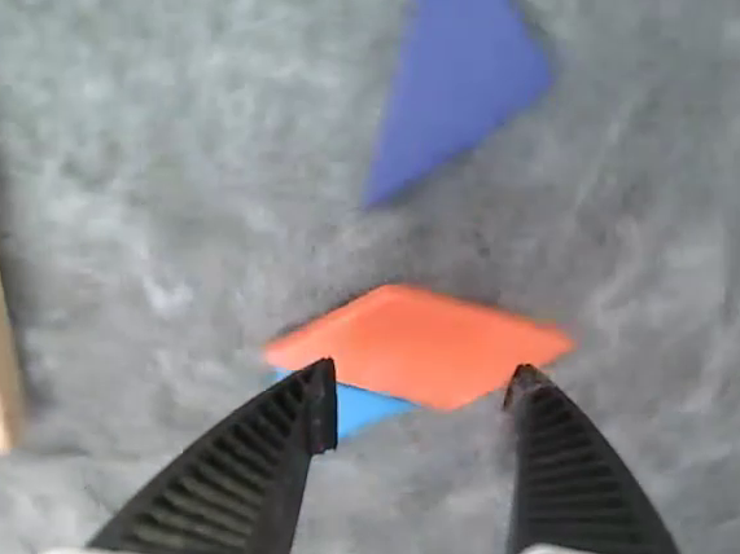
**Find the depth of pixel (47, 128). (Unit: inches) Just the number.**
5.4

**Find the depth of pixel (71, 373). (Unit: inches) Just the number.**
5.8

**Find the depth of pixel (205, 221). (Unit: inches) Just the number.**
5.5

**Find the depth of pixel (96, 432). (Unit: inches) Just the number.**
6.0

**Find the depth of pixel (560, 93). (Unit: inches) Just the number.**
5.2

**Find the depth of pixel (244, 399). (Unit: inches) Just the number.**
5.9

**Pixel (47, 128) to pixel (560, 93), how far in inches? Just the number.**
4.6

